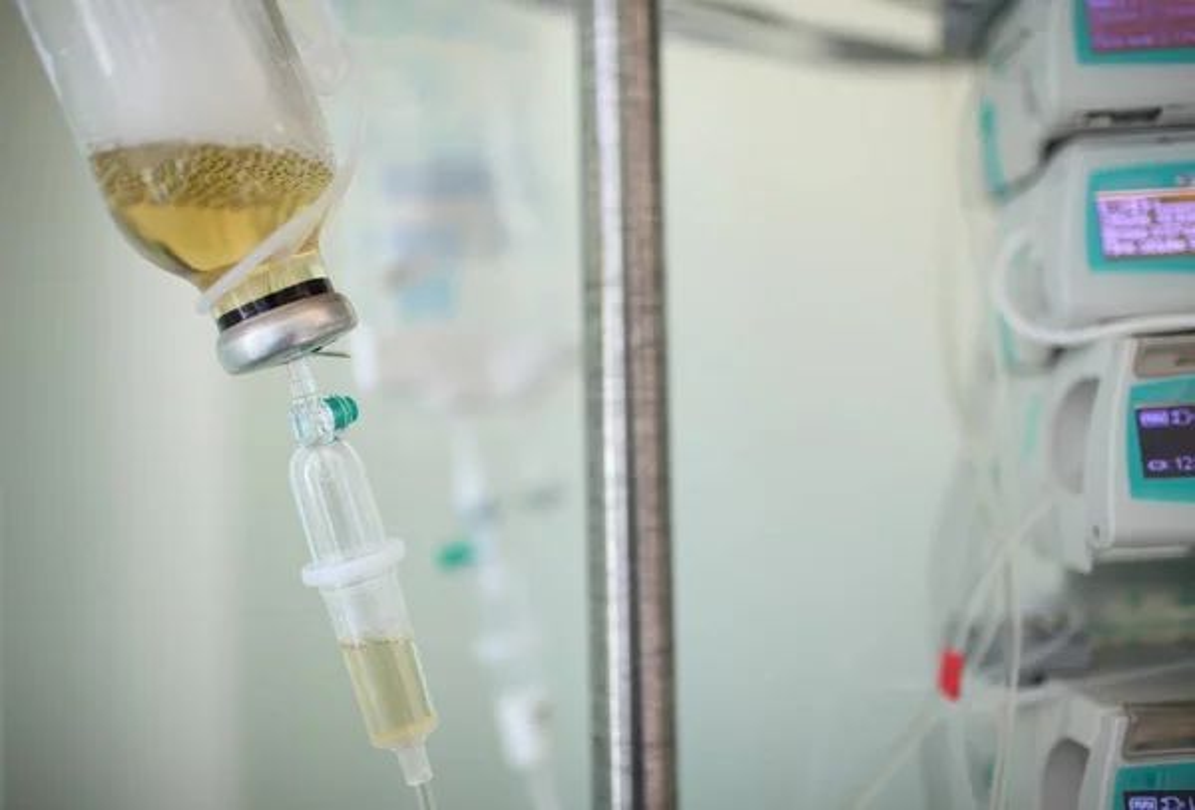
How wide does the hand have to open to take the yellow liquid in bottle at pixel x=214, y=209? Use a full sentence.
Edge to edge, the yellow liquid in bottle at pixel x=214, y=209 spans 5.2 cm.
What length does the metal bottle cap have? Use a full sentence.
Based on the photo, the length of the metal bottle cap is estimated at 3.2 cm.
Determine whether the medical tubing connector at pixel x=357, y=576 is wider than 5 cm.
No
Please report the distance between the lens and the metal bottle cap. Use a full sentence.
Along the camera's viewing axis, the metal bottle cap is 35.2 cm out.
